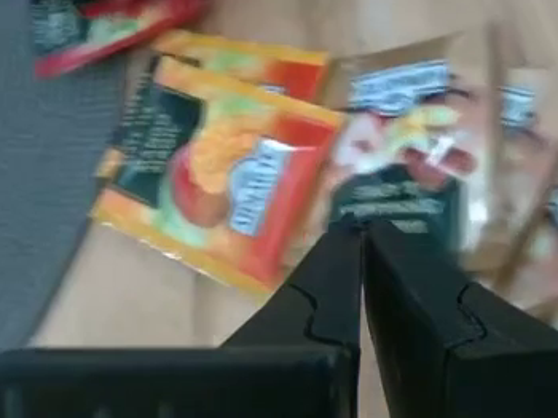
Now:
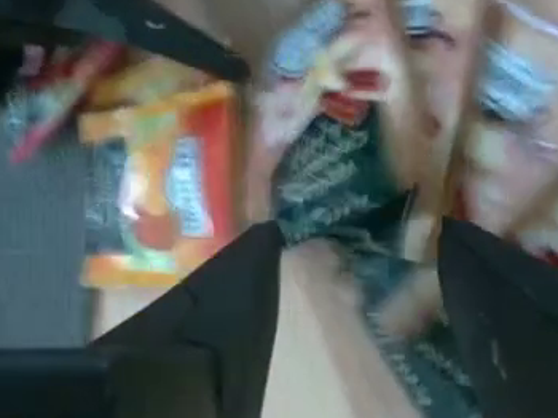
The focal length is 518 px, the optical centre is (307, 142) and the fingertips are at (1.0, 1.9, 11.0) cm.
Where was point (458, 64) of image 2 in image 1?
[540, 168]
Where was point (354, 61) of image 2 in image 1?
[448, 135]
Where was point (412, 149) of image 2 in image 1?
[483, 231]
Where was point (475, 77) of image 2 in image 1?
[551, 182]
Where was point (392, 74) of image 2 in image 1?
[481, 161]
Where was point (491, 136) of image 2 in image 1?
[546, 240]
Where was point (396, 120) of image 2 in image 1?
[474, 202]
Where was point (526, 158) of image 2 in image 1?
out of view
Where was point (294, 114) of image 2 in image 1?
[371, 149]
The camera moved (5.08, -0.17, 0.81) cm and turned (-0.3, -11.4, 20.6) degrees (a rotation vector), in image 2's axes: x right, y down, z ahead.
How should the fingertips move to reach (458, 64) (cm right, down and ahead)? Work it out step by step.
Match in image 1: (540, 168)
Lens distortion: small
Without the rotation = (540, 168) rotated by (0.3, 11.4, -20.6) degrees = (669, 55)
Parallax in x = 669 - 458 = 211 px
Pixels from centre = 669 - 307 = 362 px
Depth = (focal length * move right - pixels from centre * move ahead) / parallax = (518 * 5.08 - 362 * 0.81) / 211 = (2631.44 - 293.22) / 211 = 2338.22 / 211 = 11.1 cm
Right of the camera = (x - centre x) * depth / focal length = (458 - 307) * 11.1 / 518 = 3.2 cm
Down from the camera = (y - centre y) * depth / focal length = (64 - 142) * 11.1 / 518 = -1.7 cm
From the fingertips = (right, down, depth) - fingertips = (3.2, -1.7, 11.1) - (1.0, 1.9, 11.0) = (2.2, -3.6, 0.1) cm
Would the fingertips close on that exact spot? no
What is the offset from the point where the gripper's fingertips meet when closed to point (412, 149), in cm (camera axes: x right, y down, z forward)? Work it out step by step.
Match in image 1: (483, 231)
Lens distortion: small
Without the rotation = (483, 231) rotated by (0.3, 11.4, -20.6) degrees = (628, 143)
Parallax in x = 628 - 412 = 216 px
Pixels from centre = 628 - 307 = 321 px
Depth = (focal length * move right - pixels from centre * move ahead) / parallax = (518 * 5.08 - 321 * 0.81) / 216 = (2631.44 - 260.01) / 216 = 2371.43 / 216 = 11.0 cm
Right of the camera = (x - centre x) * depth / focal length = (412 - 307) * 11.0 / 518 = 2.2 cm
Down from the camera = (y - centre y) * depth / focal length = (149 - 142) * 11.0 / 518 = 0.1 cm
From the fingertips = (right, down, depth) - fingertips = (2.2, 0.1, 11.0) - (1.0, 1.9, 11.0) = (1.2, -1.8, 0.0) cm
Would the fingertips close on that exact spot? maybe
